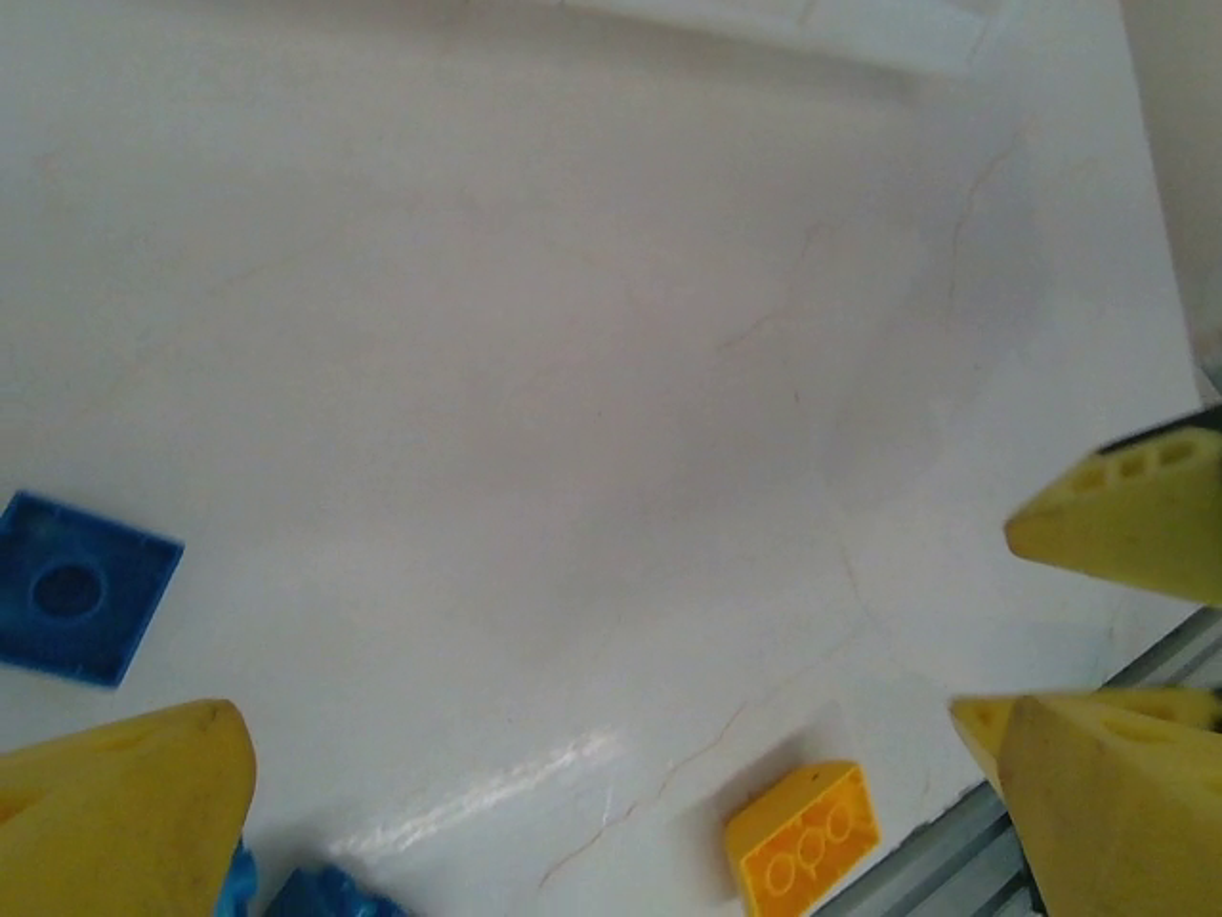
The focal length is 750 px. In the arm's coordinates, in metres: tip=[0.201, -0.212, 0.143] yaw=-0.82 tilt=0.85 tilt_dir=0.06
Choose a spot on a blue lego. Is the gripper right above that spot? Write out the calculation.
Blue lego: at (83, 574)
Where the gripper would land: (339, 660)
Error right in the picture ≈ -0.058 m
Error up in the picture ≈ 0.021 m
Picture right, in the arm's axes = (cos(yaw), sin(yaw)) = (cos(-0.82), sin(-0.82)) = (0.682, -0.731)
Picture up, in the arm's axes = (-sin(yaw), cos(yaw)) = (0.731, 0.682)
Move = error right × picture right + error up × picture up = -0.058 × (0.682, -0.731) + 0.021 × (0.731, 0.682) = (-0.024, 0.057) m
Target = tip + move = (0.201, -0.212) + (-0.024, 0.057) = (0.177, -0.155) m
Length of the move = √((-0.024)² + 0.057²) = 0.062 m
Lined up (within 0.02 m)? 0.062 ≥ 0.02, so no
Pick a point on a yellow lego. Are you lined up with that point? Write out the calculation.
Yellow lego: at (795, 841)
Where the gripper would land: (339, 660)
Error right in the picture ≈ 0.148 m
Error up in the picture ≈ -0.068 m
Picture right, in the arm's axes = (cos(yaw), sin(yaw)) = (cos(-0.82), sin(-0.82)) = (0.682, -0.731)
Picture up, in the arm's axes = (-sin(yaw), cos(yaw)) = (0.731, 0.682)
Move = error right × picture right + error up × picture up = 0.148 × (0.682, -0.731) + (-0.068) × (0.731, 0.682) = (0.051, -0.155) m
Target = tip + move = (0.201, -0.212) + (0.051, -0.155) = (0.252, -0.367) m
Length of the move = √(0.051² + (-0.155)²) = 0.163 m
Lined up (within 0.02 m)? 0.163 ≥ 0.02, so no
